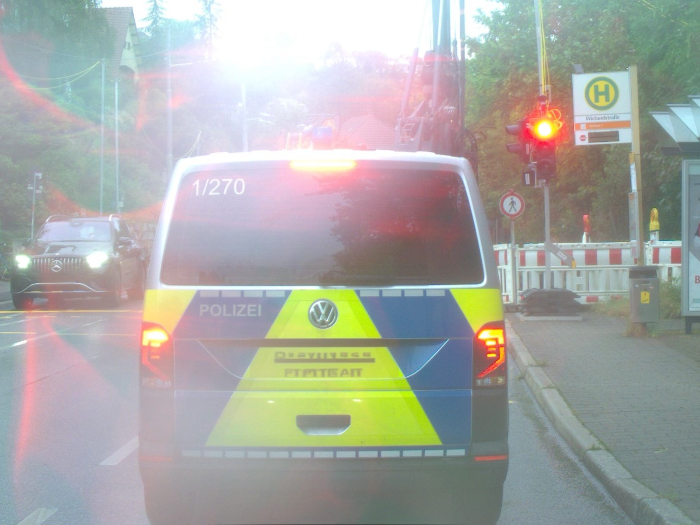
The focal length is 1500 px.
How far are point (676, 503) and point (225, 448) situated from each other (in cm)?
254

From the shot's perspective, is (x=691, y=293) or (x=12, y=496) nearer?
(x=12, y=496)

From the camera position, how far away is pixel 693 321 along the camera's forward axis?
71.3 feet

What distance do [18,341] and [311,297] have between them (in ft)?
44.0

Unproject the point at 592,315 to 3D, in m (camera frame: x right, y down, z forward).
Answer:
(3.61, 0.79, 22.43)

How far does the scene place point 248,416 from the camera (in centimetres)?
701

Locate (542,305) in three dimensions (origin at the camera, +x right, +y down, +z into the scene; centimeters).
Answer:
(287, 64, 2236)

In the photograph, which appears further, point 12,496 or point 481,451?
point 12,496

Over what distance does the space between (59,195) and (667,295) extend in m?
28.0

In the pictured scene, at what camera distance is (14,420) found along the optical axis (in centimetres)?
1222

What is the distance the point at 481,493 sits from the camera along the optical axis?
6.99m

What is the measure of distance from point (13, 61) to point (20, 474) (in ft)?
130

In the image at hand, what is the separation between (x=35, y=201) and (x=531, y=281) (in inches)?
847

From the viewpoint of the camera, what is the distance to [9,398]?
45.0 ft

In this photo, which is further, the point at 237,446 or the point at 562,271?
the point at 562,271

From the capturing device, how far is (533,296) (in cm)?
2260

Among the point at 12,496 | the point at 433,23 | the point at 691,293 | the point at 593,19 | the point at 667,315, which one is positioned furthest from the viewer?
the point at 433,23

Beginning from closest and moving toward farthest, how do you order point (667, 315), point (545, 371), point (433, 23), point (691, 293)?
point (545, 371)
point (667, 315)
point (691, 293)
point (433, 23)

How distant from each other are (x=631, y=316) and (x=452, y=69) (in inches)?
1381

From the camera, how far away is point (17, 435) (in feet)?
37.3

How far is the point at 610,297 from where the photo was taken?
24.0 metres

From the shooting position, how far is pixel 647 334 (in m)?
18.9

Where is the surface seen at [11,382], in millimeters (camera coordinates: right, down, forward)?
(-3404, 1193, 15025)
